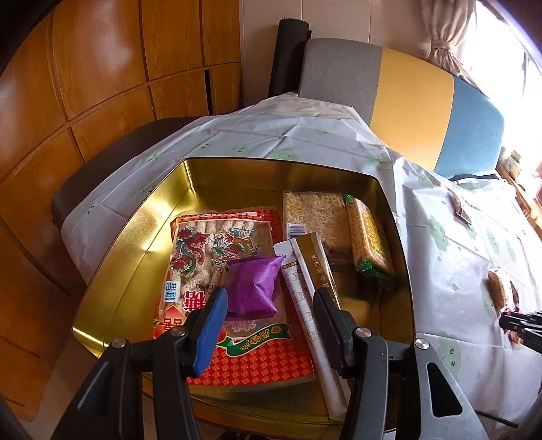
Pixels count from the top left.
camera-to-tin at x=128, y=270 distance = 0.197 metres
camera-to-purple packet at x=252, y=286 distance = 0.159 metres
camera-to-pixel x=210, y=348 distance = 0.079 metres
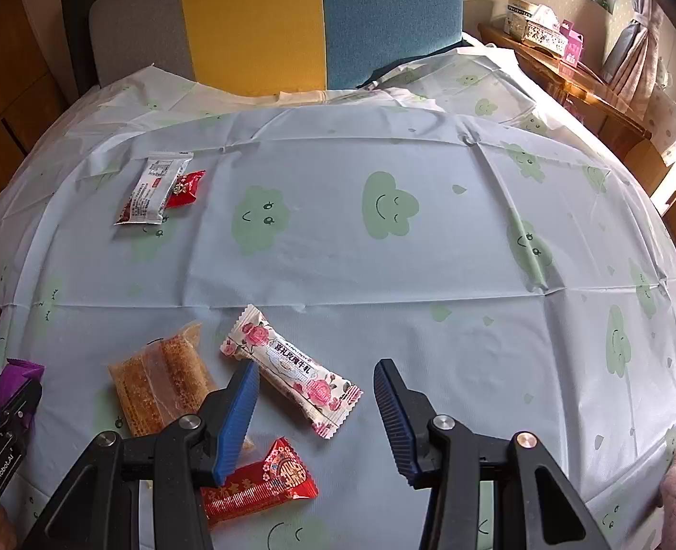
camera-to-small red packet at x=186, y=187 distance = 0.217 metres
camera-to-table at x=418, y=287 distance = 0.187 metres
camera-to-rose-patterned white wrapper at x=291, y=372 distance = 0.146 metres
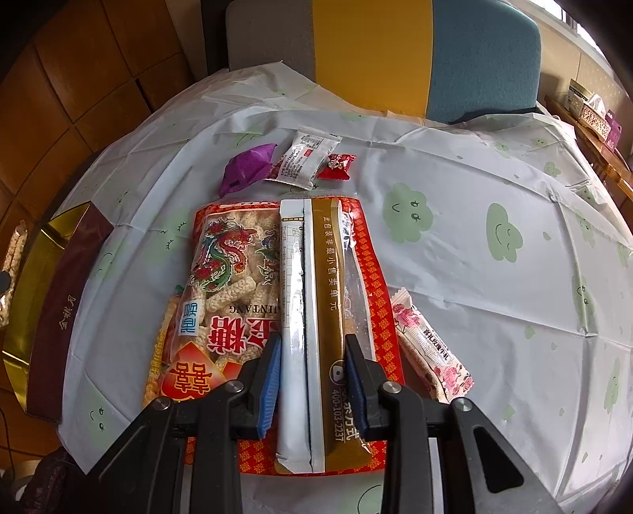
camera-to-pink-flowered bar at x=431, y=352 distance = 0.125 metres
camera-to-pixel x=330, y=363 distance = 0.106 metres
camera-to-gold-and-white sachet at x=313, y=316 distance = 0.118 metres
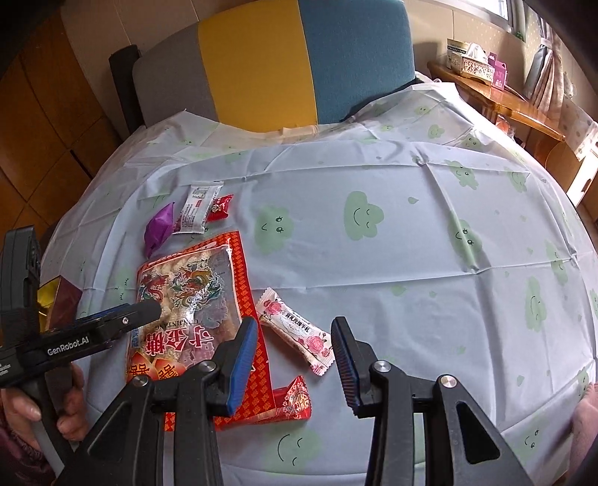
camera-to-pixel x=192, y=396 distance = 0.062 metres
camera-to-pixel x=134, y=315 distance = 0.146 metres
camera-to-white sachet at x=196, y=209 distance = 0.273 metres
